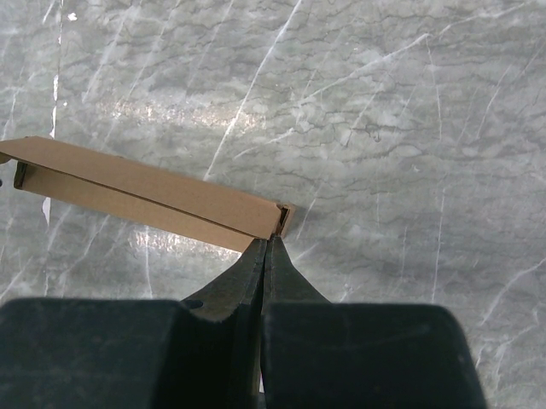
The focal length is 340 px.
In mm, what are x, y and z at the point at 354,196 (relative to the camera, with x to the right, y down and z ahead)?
(51, -4, 229)

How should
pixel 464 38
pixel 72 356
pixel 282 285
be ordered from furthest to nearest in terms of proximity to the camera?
pixel 464 38, pixel 282 285, pixel 72 356

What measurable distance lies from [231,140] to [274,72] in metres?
0.054

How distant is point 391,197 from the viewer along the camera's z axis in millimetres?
226

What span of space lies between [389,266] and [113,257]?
0.201 meters

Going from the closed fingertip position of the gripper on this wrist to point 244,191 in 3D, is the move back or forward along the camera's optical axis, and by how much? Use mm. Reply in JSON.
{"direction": "forward", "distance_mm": 86}

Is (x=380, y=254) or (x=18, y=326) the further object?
(x=380, y=254)

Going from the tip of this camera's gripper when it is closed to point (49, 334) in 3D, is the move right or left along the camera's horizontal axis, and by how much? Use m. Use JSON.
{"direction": "left", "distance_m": 0.017}

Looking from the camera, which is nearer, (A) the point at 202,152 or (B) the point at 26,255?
(A) the point at 202,152

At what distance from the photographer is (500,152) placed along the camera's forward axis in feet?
0.712

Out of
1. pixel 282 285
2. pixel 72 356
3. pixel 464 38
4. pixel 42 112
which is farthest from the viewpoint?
pixel 42 112

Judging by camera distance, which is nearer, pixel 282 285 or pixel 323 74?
pixel 282 285

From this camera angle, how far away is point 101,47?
0.238 metres

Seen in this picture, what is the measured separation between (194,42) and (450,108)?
0.178m

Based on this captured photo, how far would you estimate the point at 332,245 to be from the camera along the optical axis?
233 millimetres

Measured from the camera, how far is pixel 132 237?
0.811 feet

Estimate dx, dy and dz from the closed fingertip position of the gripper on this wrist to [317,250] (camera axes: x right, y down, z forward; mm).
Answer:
(32, 15, 85)

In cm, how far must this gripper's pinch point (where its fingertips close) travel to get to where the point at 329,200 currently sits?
9.3

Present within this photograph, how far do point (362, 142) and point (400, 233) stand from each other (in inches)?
2.62

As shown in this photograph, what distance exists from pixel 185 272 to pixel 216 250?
2.9cm

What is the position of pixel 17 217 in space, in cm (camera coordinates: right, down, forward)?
(-20.1, 1.2, 25.5)

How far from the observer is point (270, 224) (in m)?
0.144

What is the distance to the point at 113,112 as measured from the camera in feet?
0.790

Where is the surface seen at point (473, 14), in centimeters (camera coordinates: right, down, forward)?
(12.4, -12.0, 21.2)

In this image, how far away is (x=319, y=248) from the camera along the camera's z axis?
0.234 m

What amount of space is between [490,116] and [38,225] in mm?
331

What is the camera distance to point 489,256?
22.3 cm
